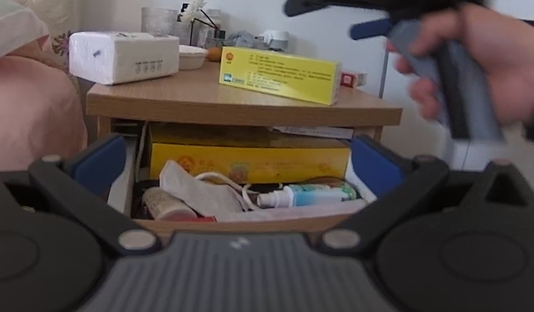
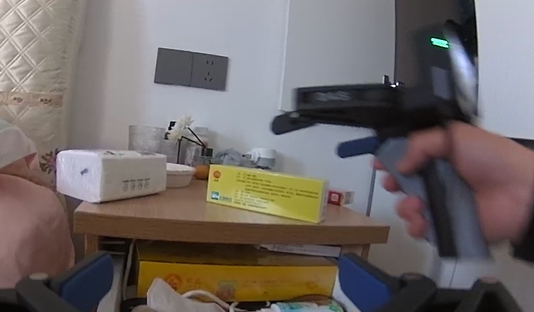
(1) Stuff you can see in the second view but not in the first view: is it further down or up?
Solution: up
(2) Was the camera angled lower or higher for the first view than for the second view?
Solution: lower
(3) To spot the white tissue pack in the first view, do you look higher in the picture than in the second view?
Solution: yes
